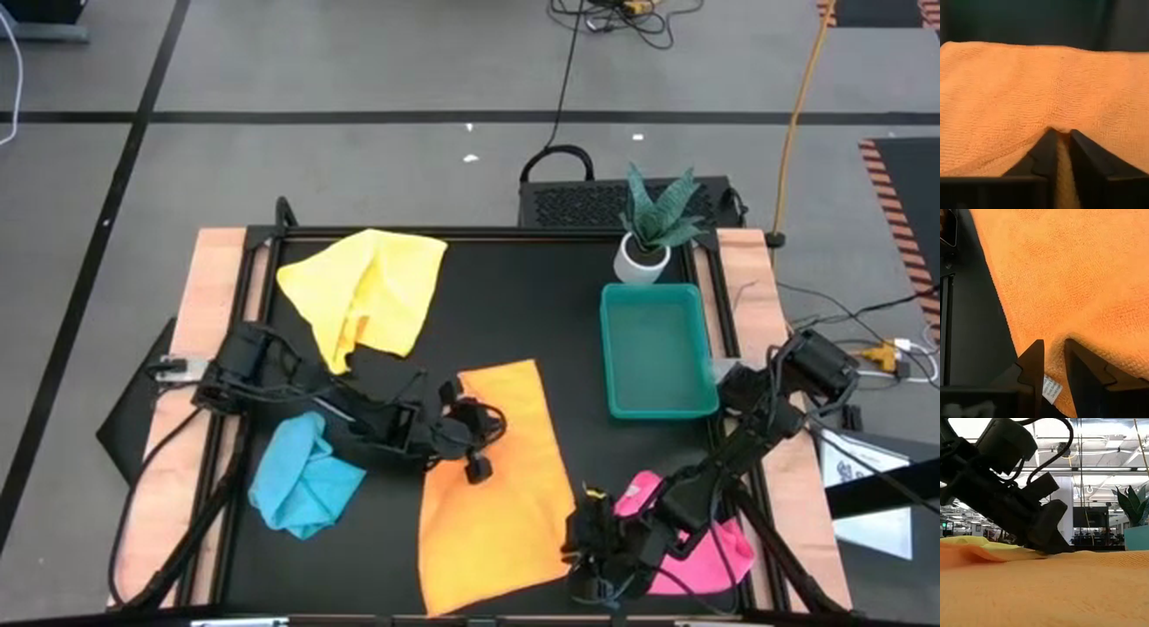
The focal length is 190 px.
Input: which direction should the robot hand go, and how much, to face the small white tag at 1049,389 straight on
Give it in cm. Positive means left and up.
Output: [0.2, -2.3]
